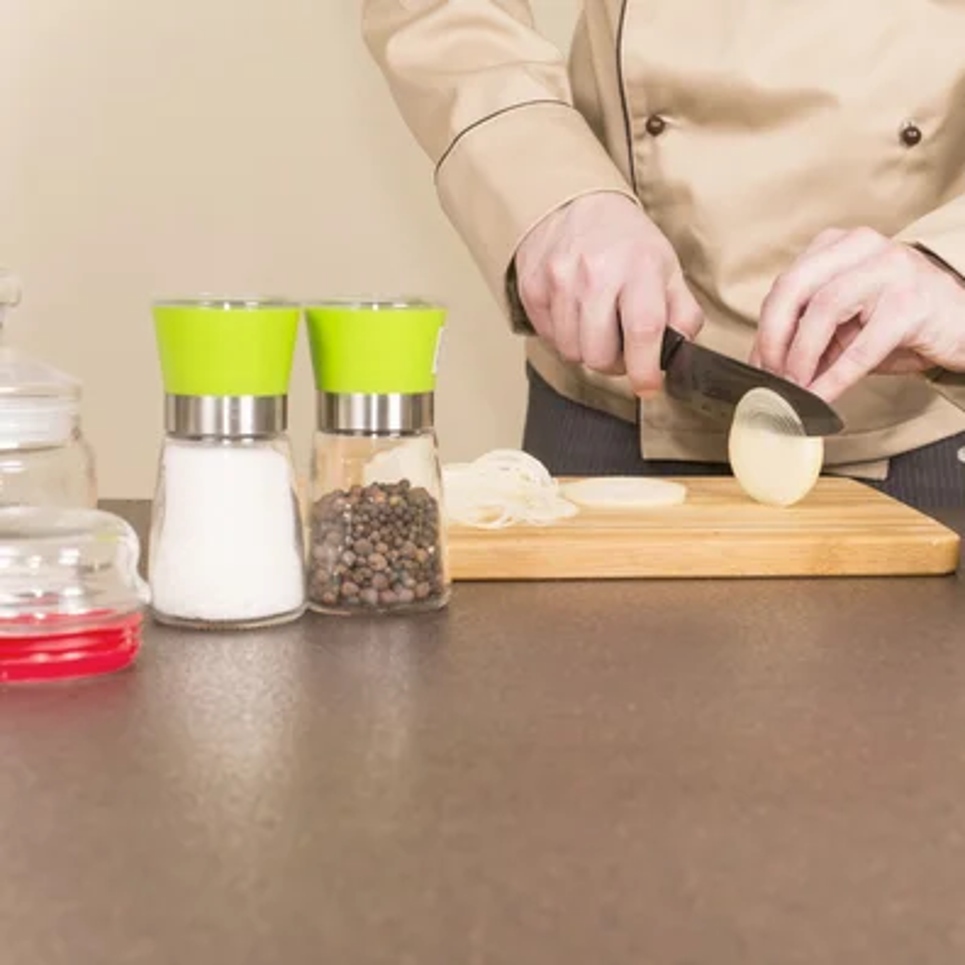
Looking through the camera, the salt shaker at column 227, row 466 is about one hundred twenty-one centimetres away.
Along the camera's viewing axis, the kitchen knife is one hundred forty-nine centimetres out.
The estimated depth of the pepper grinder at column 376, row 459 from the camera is one hundred twenty-six centimetres.
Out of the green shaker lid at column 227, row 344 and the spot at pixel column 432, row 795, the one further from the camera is the green shaker lid at column 227, row 344.
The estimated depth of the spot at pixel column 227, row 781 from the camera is one hundred centimetres.
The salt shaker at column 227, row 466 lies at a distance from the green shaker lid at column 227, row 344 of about six centimetres.
